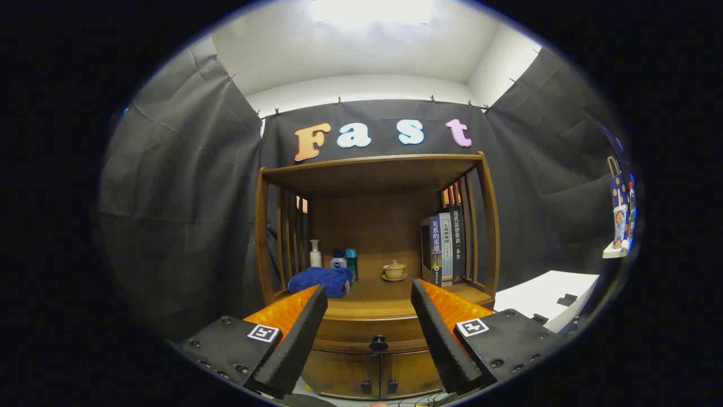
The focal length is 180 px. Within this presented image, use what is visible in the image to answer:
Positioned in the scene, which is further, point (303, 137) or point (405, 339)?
point (303, 137)

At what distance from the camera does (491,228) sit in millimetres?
364

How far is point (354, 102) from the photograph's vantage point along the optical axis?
3.967 ft

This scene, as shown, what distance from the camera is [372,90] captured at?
1266 mm

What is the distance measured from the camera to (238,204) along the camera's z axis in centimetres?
96.4

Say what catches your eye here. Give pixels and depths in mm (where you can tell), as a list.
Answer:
- white table (545, 297)
- wooden cabinet (373, 169): 473 mm
- paper bag (620, 212)
- saucer (397, 280): 667 mm
- countertop (373, 302): 467 mm
- dark round knob (378, 343): 304 mm

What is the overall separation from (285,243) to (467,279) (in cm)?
61.9

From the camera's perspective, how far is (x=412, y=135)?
1.12 m

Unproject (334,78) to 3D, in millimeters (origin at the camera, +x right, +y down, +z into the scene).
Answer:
(-309, -1494, 1346)

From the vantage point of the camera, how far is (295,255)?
629 millimetres

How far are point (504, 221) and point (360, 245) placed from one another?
0.98 m

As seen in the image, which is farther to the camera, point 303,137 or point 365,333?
point 303,137

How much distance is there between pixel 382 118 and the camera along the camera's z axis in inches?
45.67

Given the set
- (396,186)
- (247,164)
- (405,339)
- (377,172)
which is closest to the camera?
(405,339)

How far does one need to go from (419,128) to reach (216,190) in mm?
1363

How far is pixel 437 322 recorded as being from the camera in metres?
0.08

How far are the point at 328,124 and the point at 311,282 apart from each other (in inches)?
47.47

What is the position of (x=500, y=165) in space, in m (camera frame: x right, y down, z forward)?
(0.980, -0.380, 1.050)
